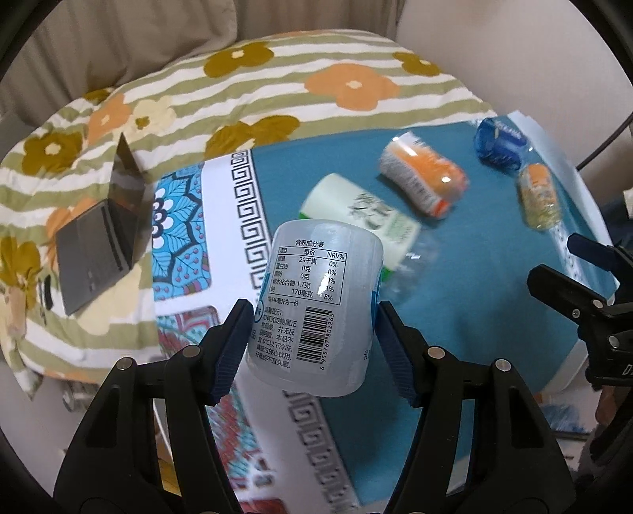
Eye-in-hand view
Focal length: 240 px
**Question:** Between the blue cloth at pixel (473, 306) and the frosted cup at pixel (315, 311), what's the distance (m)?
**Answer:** 0.204 m.

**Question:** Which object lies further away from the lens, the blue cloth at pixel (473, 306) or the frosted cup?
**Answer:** The blue cloth.

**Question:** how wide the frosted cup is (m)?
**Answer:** 0.048 m.

